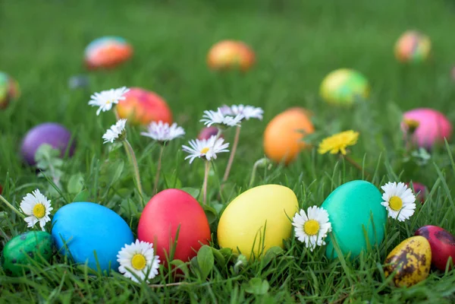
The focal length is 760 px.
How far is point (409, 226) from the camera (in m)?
0.533
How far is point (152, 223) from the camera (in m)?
0.500
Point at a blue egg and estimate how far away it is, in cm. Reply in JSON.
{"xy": [90, 234], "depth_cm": 49.6}
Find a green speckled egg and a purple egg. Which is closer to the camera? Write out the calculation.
Green speckled egg: at (355, 217), depth ≈ 50.1 cm
Purple egg: at (46, 137), depth ≈ 67.0 cm
Depths: 50.1 < 67.0
Closer to the camera: green speckled egg
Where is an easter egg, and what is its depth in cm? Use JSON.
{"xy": [258, 220], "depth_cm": 50.5}
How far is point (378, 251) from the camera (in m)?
0.499
